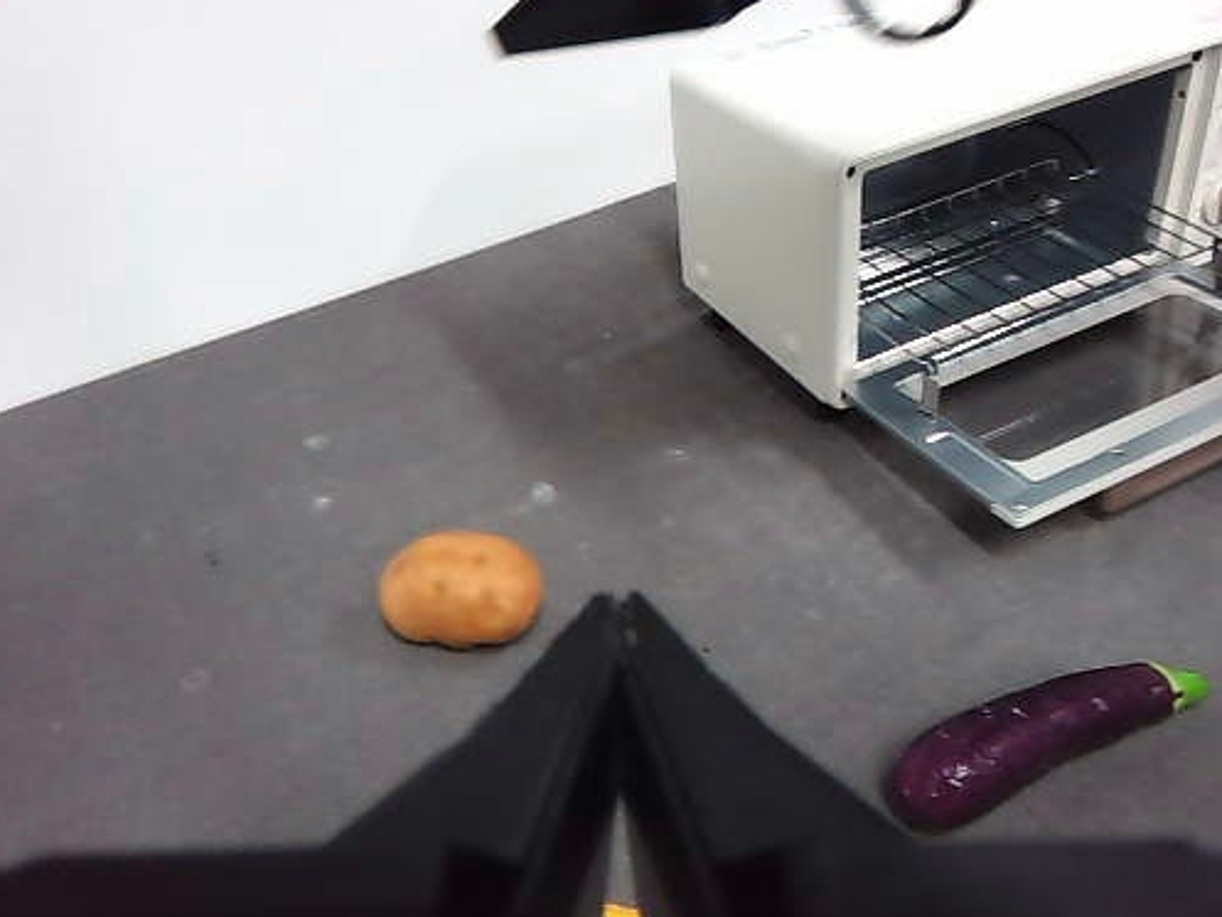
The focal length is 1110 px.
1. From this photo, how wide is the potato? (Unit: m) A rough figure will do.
0.07 meters
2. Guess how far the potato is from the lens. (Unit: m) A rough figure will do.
0.60 meters
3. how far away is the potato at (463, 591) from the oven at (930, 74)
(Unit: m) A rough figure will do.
0.42 meters
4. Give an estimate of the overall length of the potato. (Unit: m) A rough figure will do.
0.09 meters
